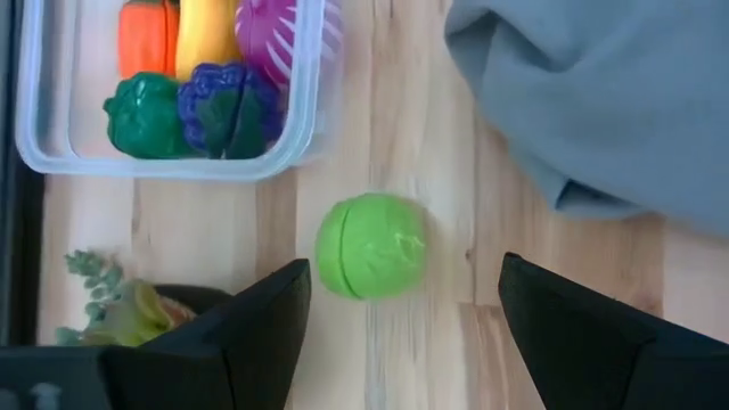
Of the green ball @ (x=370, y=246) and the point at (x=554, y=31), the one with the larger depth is the green ball @ (x=370, y=246).
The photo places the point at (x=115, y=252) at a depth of 259mm.
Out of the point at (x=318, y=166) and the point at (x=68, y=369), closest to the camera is the point at (x=68, y=369).
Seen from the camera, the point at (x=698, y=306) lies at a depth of 148mm.
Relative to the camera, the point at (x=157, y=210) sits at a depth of 247mm.
